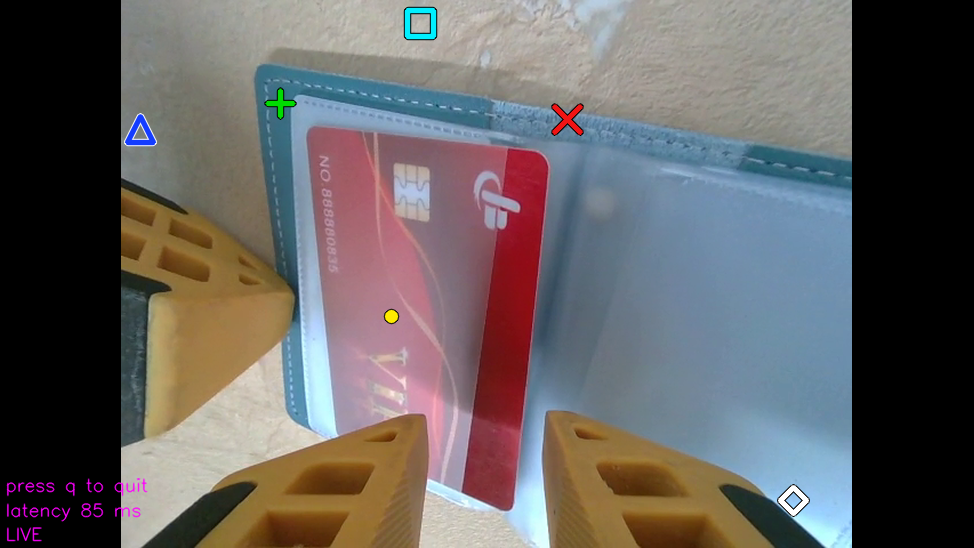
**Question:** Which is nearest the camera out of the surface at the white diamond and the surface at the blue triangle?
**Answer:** the surface at the white diamond

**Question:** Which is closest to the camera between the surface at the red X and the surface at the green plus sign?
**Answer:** the surface at the red X

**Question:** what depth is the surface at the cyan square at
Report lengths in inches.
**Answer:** about 3.4 in

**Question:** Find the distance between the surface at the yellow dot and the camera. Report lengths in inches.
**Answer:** about 4.1 in

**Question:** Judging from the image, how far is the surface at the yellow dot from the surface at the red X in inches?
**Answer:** about 2.3 in

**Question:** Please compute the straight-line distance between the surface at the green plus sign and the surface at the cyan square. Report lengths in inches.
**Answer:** about 1.5 in

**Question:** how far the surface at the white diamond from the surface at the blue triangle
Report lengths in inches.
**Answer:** about 7.3 in

